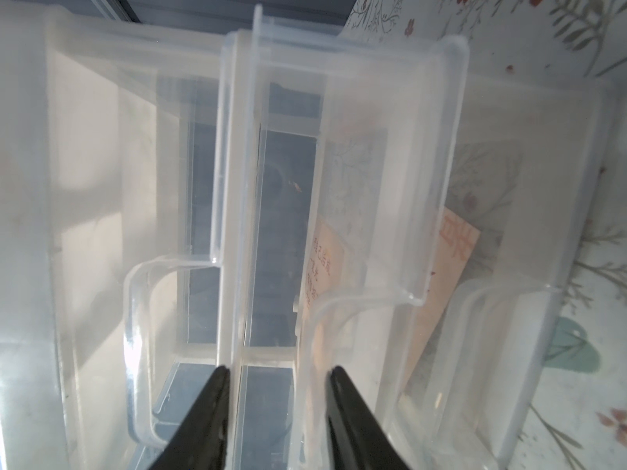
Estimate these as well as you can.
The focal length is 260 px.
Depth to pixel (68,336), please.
~9.7 cm
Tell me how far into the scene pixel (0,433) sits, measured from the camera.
~9.3 cm
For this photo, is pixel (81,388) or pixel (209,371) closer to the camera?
Pixel (81,388)
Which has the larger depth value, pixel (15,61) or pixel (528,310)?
Pixel (528,310)
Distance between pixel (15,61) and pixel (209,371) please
~22.4 cm
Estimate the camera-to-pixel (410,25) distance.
~24.7 cm
